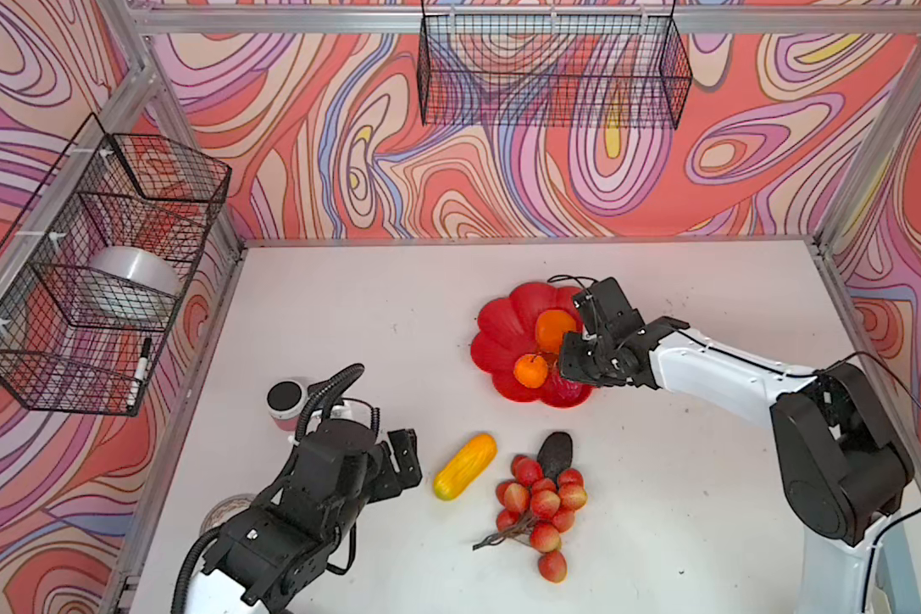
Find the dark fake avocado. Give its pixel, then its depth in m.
(554, 451), 0.909 m
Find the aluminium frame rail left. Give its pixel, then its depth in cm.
(138, 100), 89.8 cm
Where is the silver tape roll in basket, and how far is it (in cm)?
(124, 284), 71.2 cm
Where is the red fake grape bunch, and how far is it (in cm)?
(533, 507), 80.9 cm
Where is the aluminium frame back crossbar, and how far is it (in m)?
(147, 21), 0.908 m
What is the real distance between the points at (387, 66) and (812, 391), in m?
0.796
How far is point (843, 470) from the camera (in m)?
0.513
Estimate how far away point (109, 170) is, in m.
0.830
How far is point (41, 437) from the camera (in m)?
0.757
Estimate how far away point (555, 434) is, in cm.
93.0
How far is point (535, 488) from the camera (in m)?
0.846
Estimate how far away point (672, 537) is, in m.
0.871
